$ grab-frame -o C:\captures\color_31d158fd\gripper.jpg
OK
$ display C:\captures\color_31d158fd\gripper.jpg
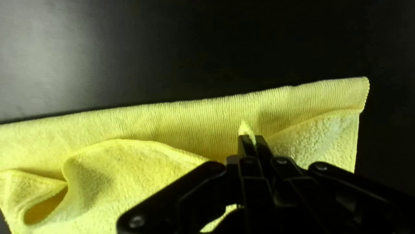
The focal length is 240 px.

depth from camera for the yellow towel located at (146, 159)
215 mm
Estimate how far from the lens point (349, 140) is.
207 mm
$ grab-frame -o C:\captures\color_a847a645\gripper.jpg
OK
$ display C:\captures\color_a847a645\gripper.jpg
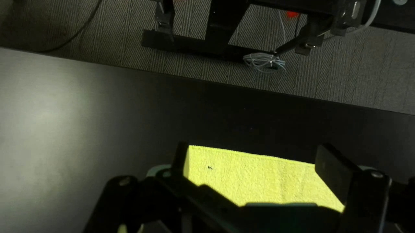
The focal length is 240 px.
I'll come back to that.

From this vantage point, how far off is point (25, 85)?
393 mm
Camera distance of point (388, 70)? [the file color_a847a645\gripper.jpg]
1102 mm
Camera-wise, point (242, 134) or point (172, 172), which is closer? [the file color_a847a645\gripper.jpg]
Point (172, 172)
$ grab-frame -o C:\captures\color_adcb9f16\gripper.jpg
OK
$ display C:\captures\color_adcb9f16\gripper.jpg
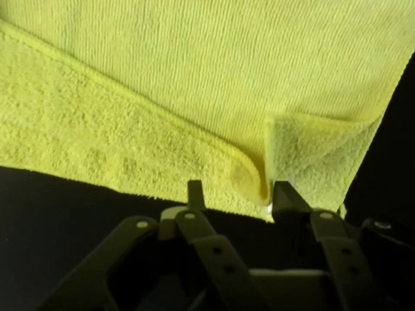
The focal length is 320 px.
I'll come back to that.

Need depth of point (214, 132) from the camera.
208 mm
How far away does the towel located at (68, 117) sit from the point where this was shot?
202 mm
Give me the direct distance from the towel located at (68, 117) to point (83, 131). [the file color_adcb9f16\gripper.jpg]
13 mm
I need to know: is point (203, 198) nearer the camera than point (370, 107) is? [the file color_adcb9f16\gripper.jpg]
Yes
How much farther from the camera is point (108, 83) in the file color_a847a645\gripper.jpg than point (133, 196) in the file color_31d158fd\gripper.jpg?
172 mm
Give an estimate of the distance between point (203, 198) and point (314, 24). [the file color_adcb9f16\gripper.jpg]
113 mm
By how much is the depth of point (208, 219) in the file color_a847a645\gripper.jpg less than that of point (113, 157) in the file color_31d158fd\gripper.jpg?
135 mm
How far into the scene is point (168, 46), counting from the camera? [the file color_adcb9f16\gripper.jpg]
183 mm
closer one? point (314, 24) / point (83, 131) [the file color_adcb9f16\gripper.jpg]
Point (314, 24)
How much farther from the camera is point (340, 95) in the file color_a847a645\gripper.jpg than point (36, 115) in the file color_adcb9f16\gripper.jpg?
891 mm
